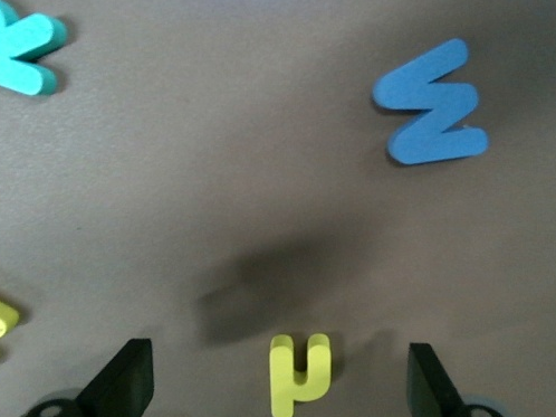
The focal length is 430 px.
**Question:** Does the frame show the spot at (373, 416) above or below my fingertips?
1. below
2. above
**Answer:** 1.

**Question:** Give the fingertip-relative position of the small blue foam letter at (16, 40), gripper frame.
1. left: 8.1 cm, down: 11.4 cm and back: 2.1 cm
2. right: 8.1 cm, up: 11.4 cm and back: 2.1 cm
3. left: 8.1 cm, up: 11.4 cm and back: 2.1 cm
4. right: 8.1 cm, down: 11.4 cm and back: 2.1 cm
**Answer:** 3.

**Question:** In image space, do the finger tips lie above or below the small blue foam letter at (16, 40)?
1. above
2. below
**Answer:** 2.

